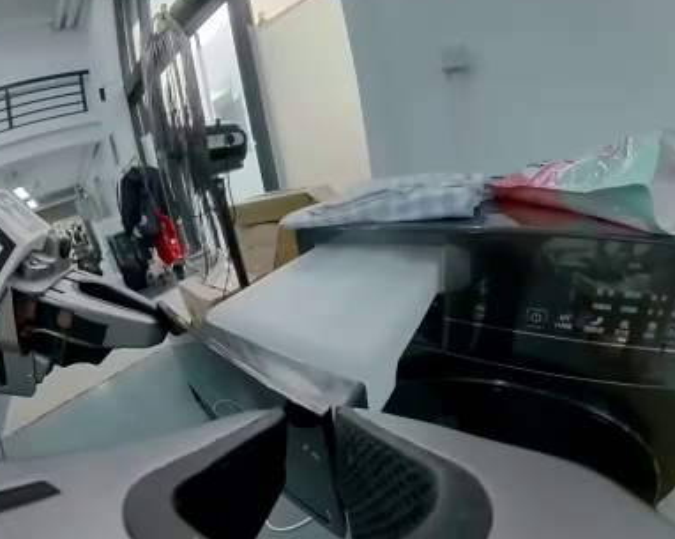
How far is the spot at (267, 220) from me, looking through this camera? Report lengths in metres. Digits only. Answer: 1.40
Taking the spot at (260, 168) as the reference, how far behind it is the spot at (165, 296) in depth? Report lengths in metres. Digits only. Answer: 0.63
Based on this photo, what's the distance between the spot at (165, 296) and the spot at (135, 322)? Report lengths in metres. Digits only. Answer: 2.88
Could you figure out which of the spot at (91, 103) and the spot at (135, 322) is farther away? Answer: spot at (91, 103)
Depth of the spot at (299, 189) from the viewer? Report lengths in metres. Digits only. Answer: 1.40
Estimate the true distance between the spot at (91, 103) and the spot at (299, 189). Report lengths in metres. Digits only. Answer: 4.30
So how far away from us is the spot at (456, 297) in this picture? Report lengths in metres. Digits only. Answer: 0.26
